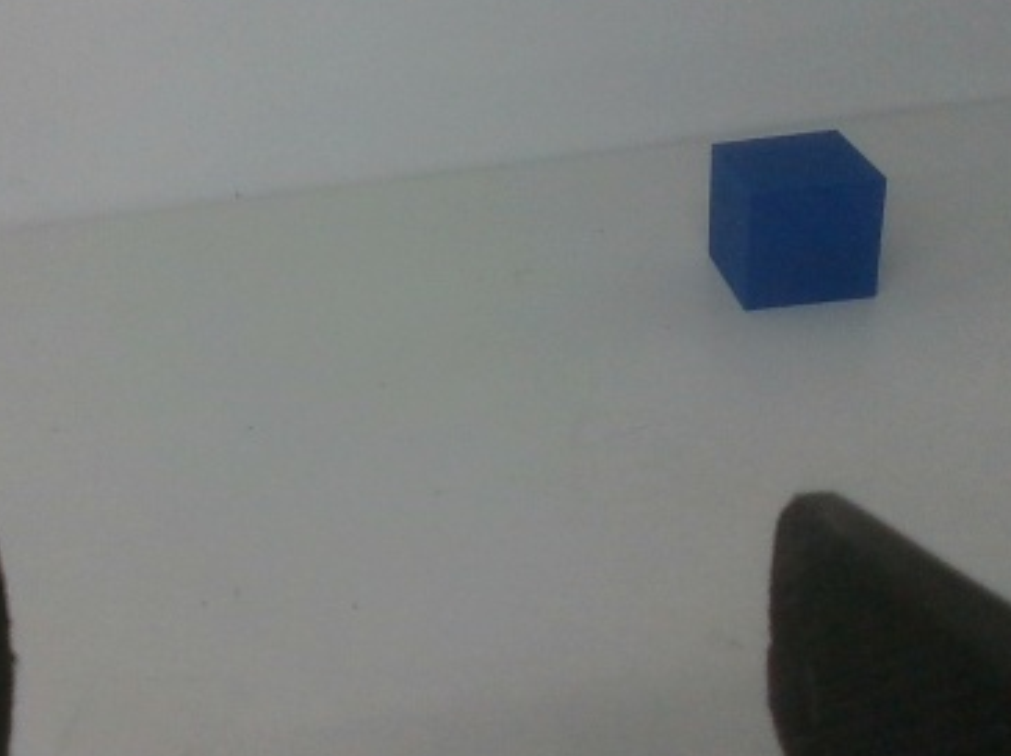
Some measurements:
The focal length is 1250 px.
Which direction must the blue cube seen at (793, 184) be moved, horizontally, to be centred in the photograph?
left

Does the blue cube seen at (793, 184) span more than 0.034m in width?
Yes.

